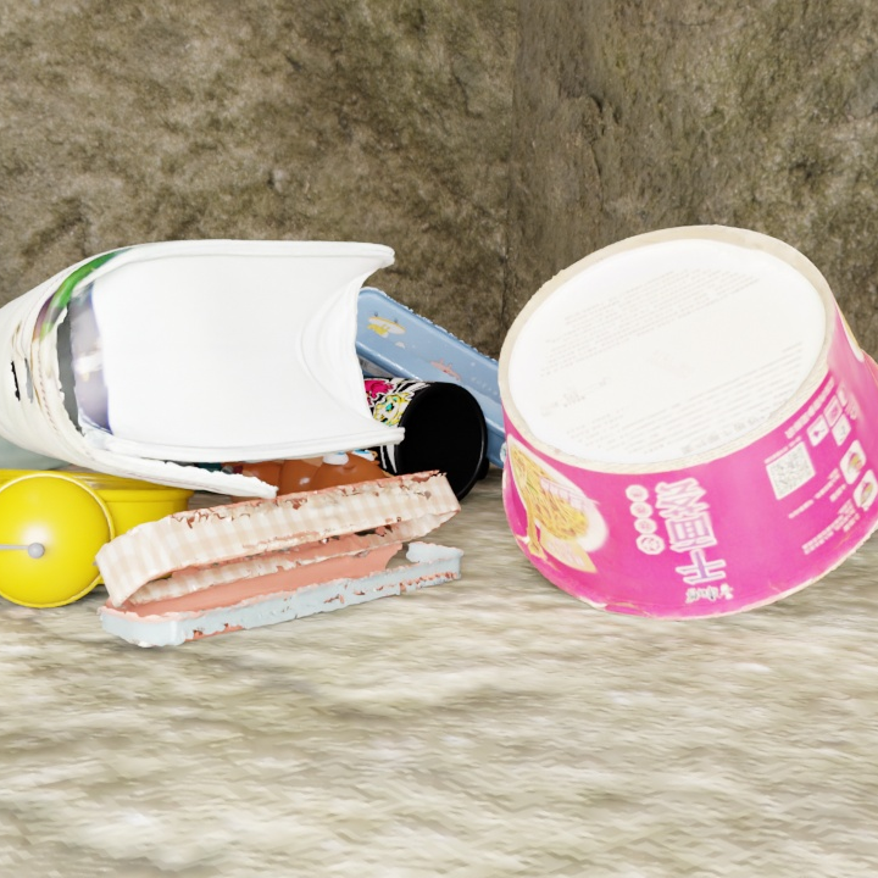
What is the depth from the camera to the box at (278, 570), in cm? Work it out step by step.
Edges: (104, 586), (460, 507)
Physical size across the line of sight ≈ 14.9 cm
Size in the image = sqrt((460 - 104)^2 + (586 - 507)^2) = 365 px
Focal length ≈ 1120 px
Depth = focal length * physical size / size in the image = 1120 * 14.9 / 365 = 45.7 cm
